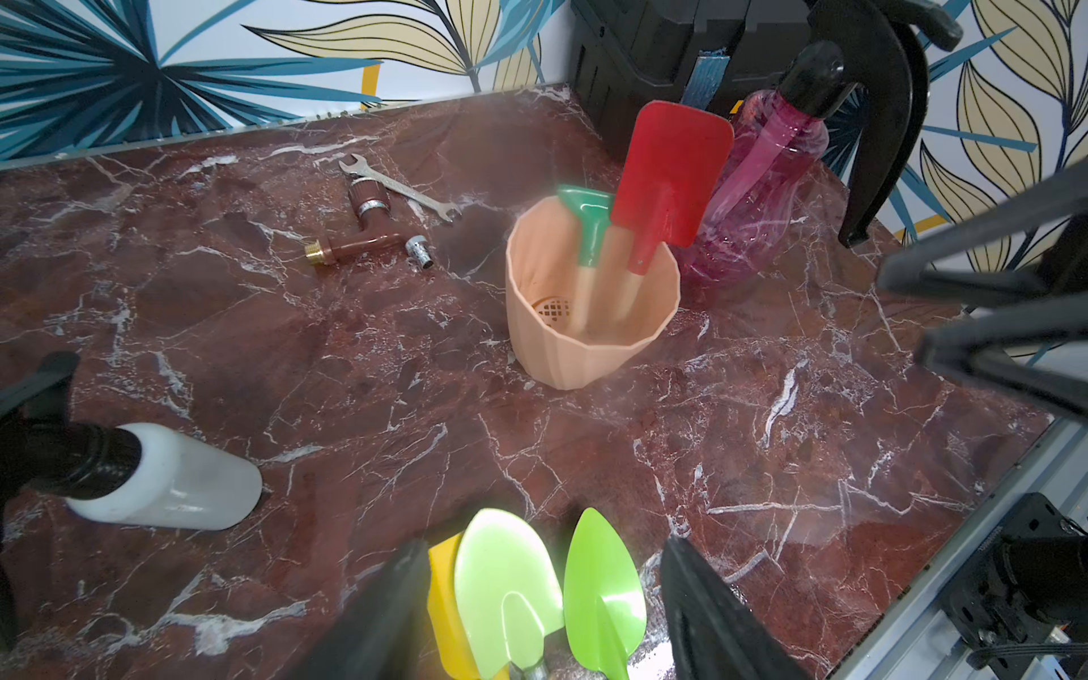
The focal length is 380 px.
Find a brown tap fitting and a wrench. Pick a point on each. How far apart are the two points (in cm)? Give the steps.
Brown tap fitting: pixel (383, 232), depth ≈ 38.9 cm
Wrench: pixel (447, 208), depth ≈ 44.0 cm
Offset across the image ≈ 6.6 cm
Depth offset = 44.0 - 38.9 = 5.1 cm
Distance = sqrt(offset across the image^2 + depth offset^2) = sqrt(6.6^2 + 5.1^2) = 8.3 cm
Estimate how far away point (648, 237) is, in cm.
30.8
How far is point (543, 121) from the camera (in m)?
0.54
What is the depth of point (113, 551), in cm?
26.4
